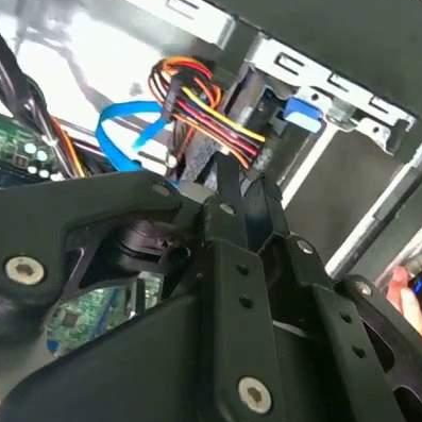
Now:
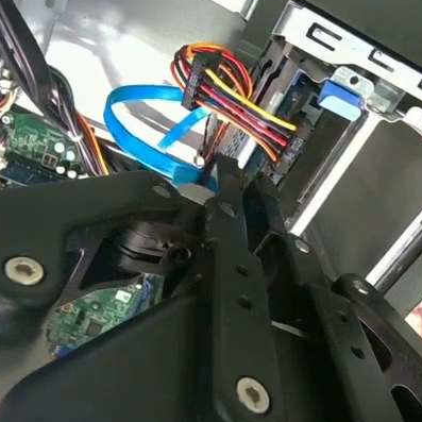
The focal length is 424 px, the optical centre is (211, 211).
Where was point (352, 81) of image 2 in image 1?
[313, 97]
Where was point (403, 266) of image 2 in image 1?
[358, 254]
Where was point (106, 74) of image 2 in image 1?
[74, 76]
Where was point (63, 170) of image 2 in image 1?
[35, 170]
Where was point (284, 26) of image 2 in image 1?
[254, 53]
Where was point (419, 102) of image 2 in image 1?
[369, 116]
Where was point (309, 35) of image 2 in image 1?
[276, 62]
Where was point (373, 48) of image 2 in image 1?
[331, 73]
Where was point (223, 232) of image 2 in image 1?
on the gripper
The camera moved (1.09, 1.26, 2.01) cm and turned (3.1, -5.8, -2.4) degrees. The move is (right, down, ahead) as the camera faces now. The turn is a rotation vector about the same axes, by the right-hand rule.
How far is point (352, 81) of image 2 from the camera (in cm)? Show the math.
In image 1: (313, 97)
Lens distortion: small
Corrected for the turn = (313, 97) rotated by (-3.1, 5.8, 2.4) degrees = (362, 124)
Parallax in y = 124 - 81 = 43 px
Pixels from centre = 124 - 211 = -87 px
Depth = (focal length * move down - pixels from centre * move ahead) / parallax = (424 * 1.26 - (-87) * 2.01) / 43 = (534.24 - (-174.87)) / 43 = 709.11 / 43 = 16.5 cm
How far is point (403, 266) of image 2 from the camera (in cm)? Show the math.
In image 1: (358, 254)
Lens distortion: small
Corrected for the turn = (358, 254) rotated by (-3.1, 5.8, 2.4) degrees = (407, 287)
Parallax in y = 287 - 266 = 21 px
Pixels from centre = 287 - 211 = 76 px
Depth = (focal length * move down - pixels from centre * move ahead) / parallax = (424 * 1.26 - 76 * 2.01) / 21 = (534.24 - 152.76) / 21 = 381.48 / 21 = 18.2 cm
